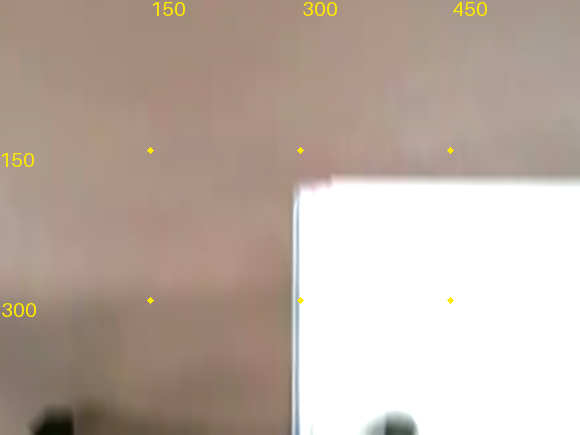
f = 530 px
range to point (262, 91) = 0.154 meters
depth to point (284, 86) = 0.155 meters
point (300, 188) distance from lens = 0.153 meters
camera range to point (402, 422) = 0.133 meters
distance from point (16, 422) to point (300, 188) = 0.109 meters
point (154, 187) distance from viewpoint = 0.152 meters
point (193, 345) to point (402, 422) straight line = 0.062 meters
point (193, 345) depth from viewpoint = 0.150 meters
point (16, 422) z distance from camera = 0.147 meters
